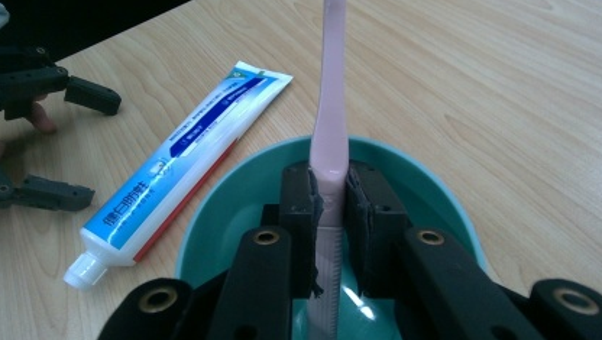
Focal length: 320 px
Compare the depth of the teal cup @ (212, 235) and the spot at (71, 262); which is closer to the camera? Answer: the teal cup @ (212, 235)
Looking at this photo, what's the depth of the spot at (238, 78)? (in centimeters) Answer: 26.9 cm
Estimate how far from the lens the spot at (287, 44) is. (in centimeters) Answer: 30.9 cm
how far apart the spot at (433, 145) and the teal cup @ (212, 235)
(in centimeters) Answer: 17.2 cm
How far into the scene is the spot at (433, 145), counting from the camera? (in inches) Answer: 8.8 in
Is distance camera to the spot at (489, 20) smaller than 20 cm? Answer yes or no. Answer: no
